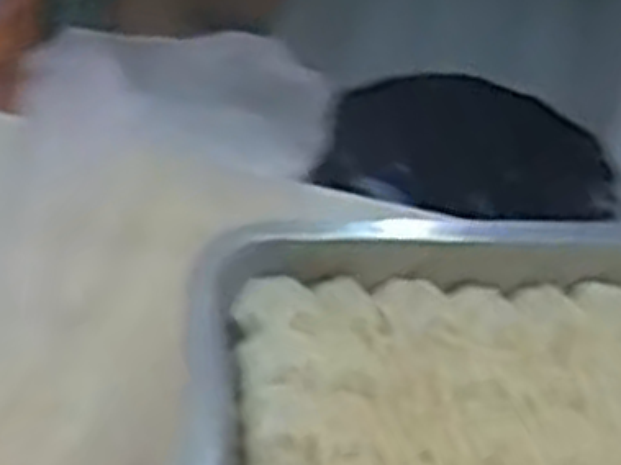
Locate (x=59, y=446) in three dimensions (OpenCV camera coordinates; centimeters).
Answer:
(-12.9, 10.9, 63.7)

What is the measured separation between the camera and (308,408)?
0.536m

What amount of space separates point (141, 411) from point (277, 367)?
139 mm

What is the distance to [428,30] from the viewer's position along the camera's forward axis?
8.113 ft

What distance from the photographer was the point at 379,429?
538 millimetres

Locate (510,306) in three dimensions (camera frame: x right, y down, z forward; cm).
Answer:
(8.9, 3.3, 58.8)

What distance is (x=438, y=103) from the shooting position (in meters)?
1.317

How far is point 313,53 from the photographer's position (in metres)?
2.405

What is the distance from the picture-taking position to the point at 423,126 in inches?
50.62

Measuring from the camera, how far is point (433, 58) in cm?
247.5

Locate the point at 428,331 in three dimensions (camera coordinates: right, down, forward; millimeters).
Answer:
(51, 43, 575)

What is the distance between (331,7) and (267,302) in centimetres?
189.9

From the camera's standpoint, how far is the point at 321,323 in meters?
0.567

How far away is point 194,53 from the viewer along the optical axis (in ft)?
2.898
